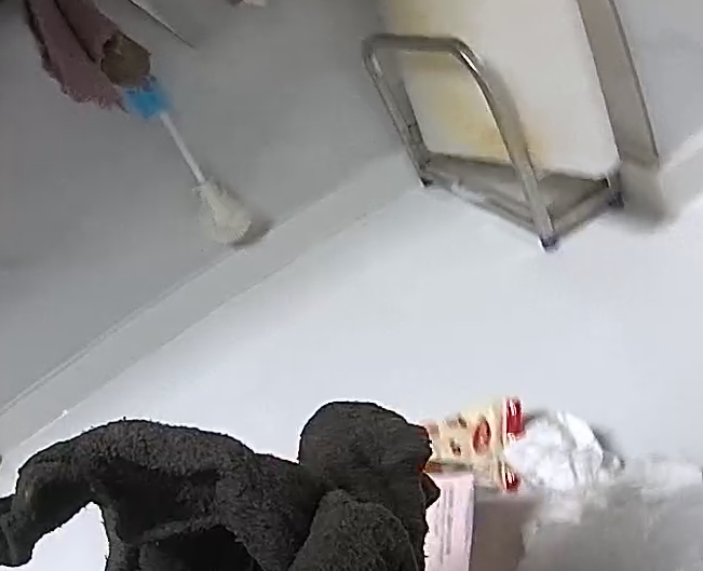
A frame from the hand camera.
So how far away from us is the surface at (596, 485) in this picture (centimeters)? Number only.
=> 28.8
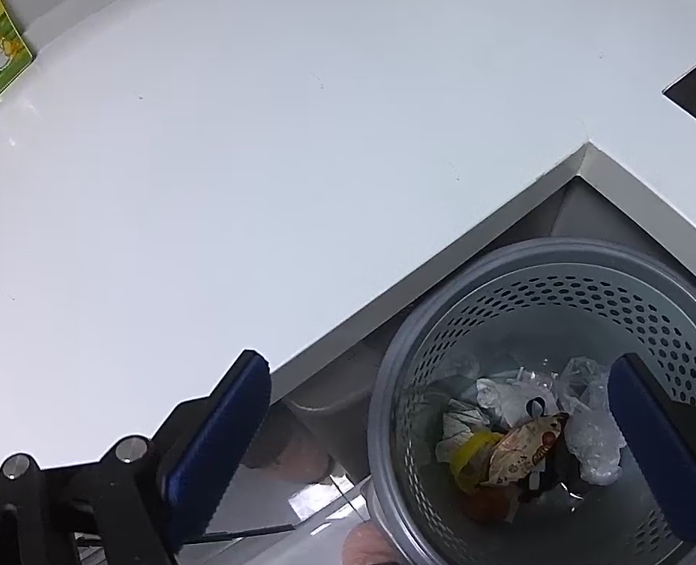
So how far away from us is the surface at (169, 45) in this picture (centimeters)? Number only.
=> 39.2
